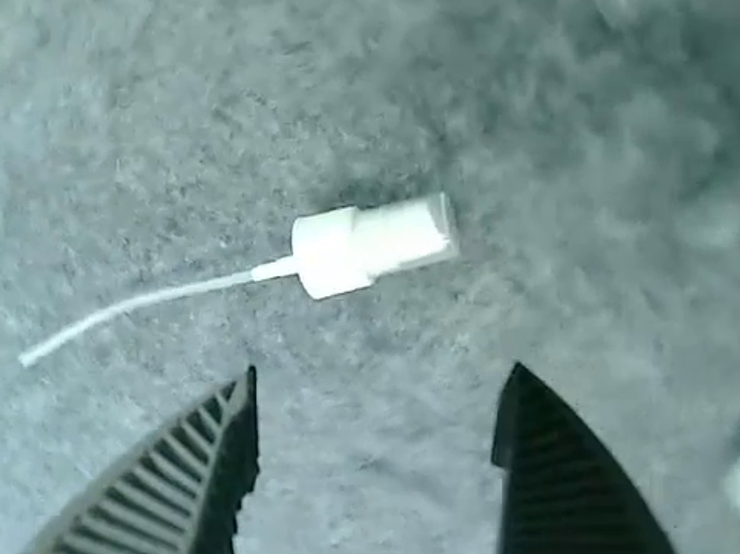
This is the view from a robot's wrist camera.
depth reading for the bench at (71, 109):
21.5 centimetres
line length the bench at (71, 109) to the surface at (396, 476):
15.2 centimetres
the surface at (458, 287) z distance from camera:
19.2 centimetres
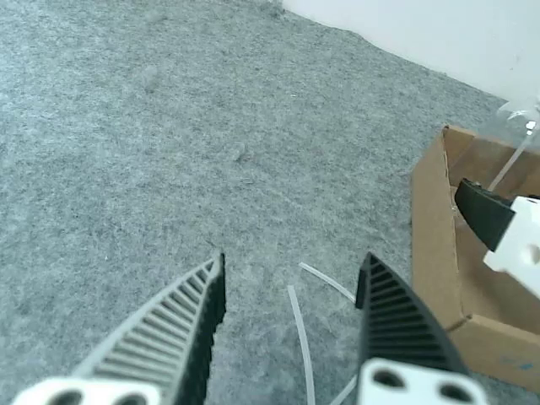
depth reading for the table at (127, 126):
28.2 centimetres
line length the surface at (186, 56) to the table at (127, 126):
10.6 centimetres
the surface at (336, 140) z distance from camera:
31.8 centimetres
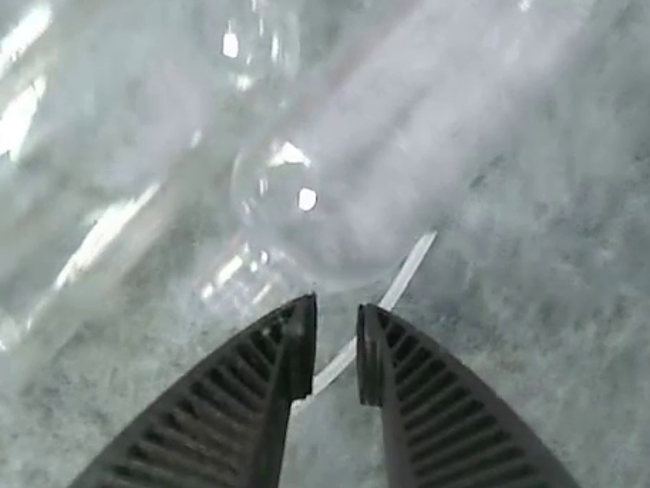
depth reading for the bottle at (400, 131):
15.9 centimetres
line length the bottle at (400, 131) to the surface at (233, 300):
5.8 centimetres
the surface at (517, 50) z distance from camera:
16.1 centimetres
